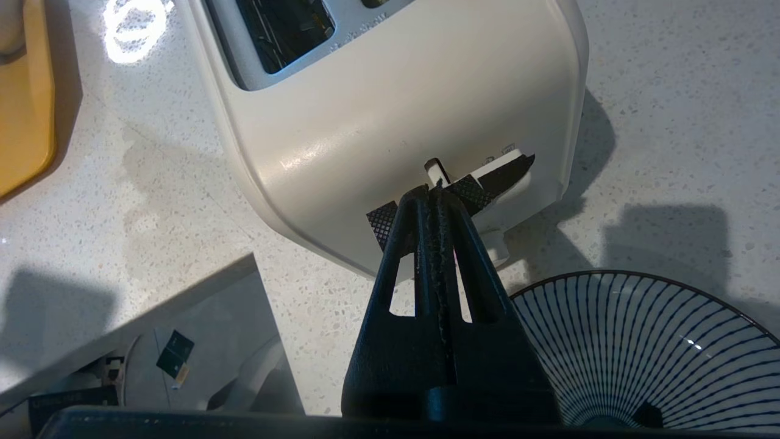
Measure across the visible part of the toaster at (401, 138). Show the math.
Real span ≈ 13.0 cm
Edges: (220, 138), (576, 138)
Apparent span = 576 - 220 = 356 px
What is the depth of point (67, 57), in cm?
44.1
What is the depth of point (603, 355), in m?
0.222
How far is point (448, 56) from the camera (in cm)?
11.6
